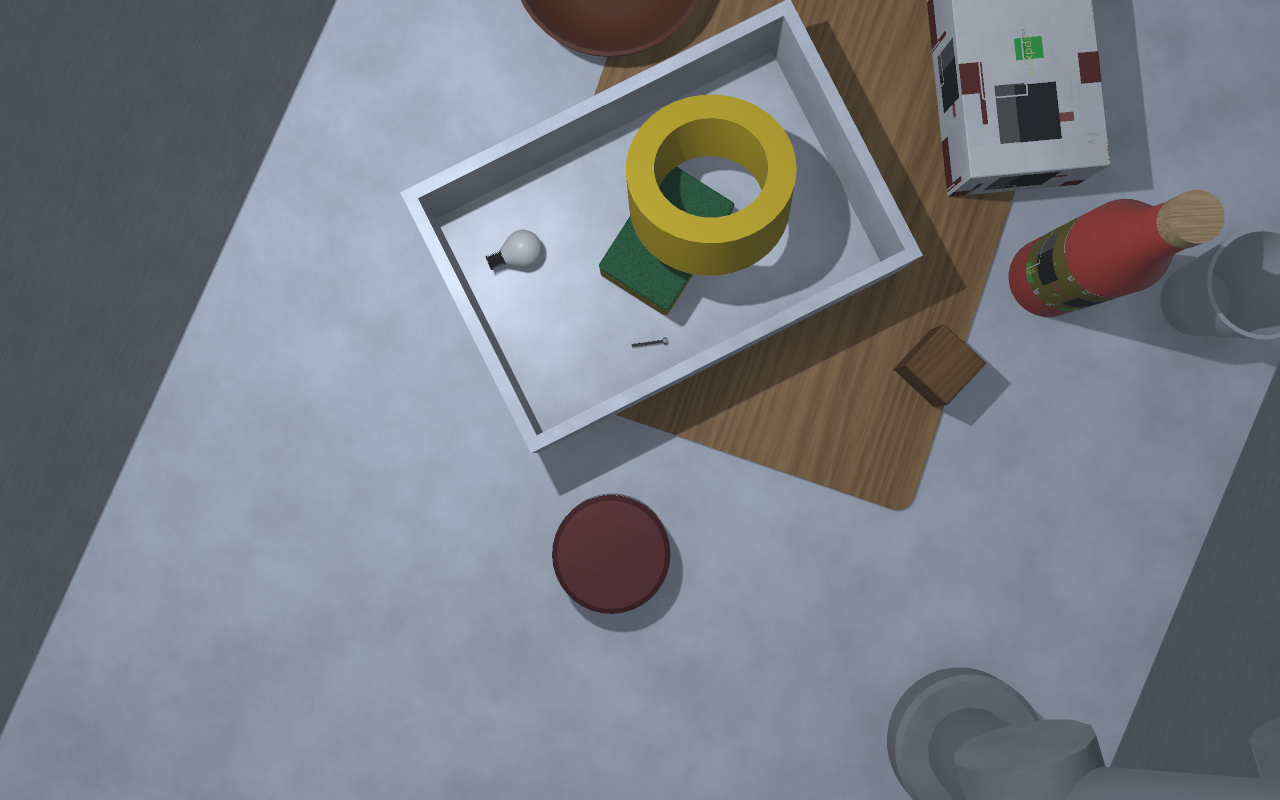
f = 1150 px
[request] how far is the cup seen at column 1233, row 289 from the bottle seen at column 1110, row 252 in real life
Give it in inches. Digits only.
[reply] 8.5
[request] which is deeper the cube seen at column 939, row 366 or the bottle seen at column 1110, row 252
[reply] cube
[request] So how far away from us is the cup seen at column 1233, row 289 in this picture? Give it in inches. Digits only.
[reply] 33.7
